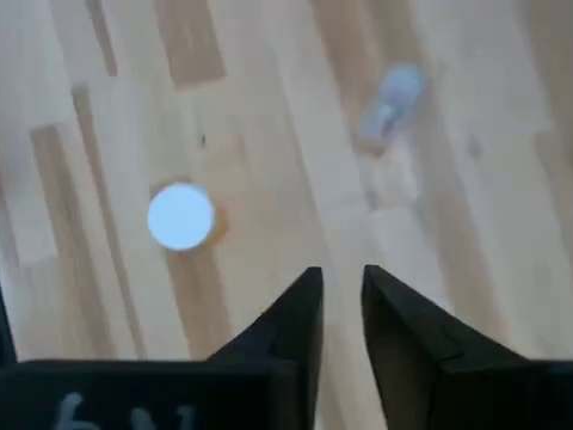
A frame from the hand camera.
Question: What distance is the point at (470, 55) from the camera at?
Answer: 0.327 m

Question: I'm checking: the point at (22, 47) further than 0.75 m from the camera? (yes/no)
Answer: no

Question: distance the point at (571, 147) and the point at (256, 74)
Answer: 0.279 m

